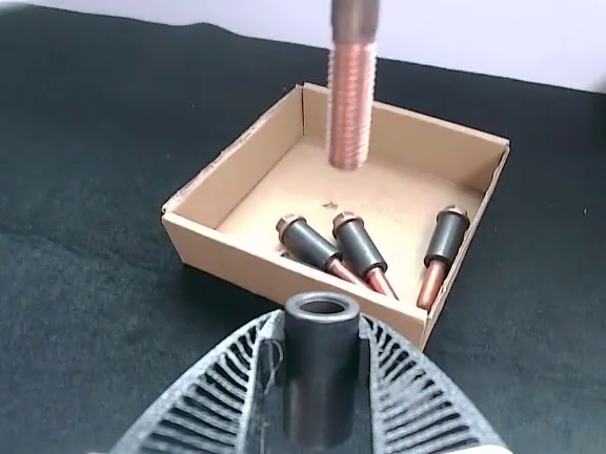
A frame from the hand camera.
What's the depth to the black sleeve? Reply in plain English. Close to 11.9 centimetres.
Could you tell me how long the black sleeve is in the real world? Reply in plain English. 4.1 centimetres or so.
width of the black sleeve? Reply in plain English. About 1.8 centimetres across.
